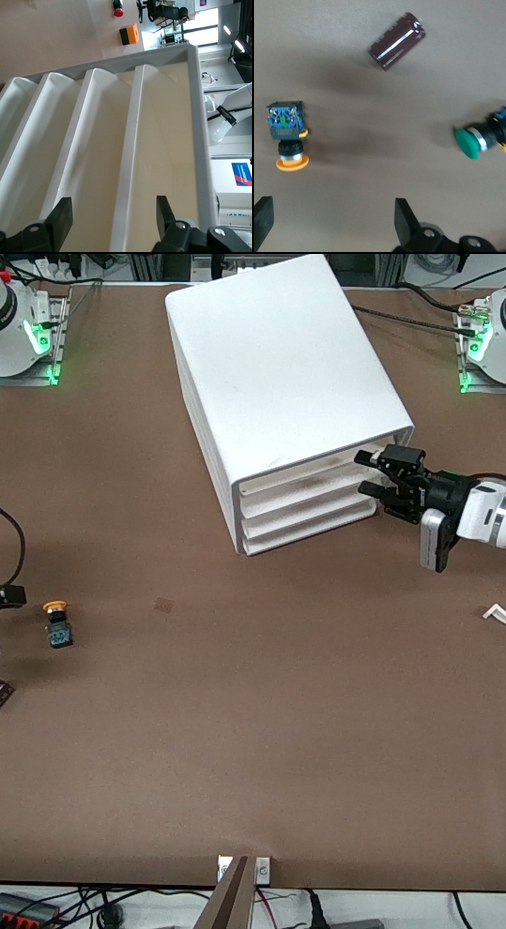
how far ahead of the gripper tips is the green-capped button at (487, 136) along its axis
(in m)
Around 0.065 metres

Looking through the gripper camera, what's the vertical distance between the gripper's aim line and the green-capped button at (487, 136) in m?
Up 0.042 metres

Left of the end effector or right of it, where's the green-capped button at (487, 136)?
Right

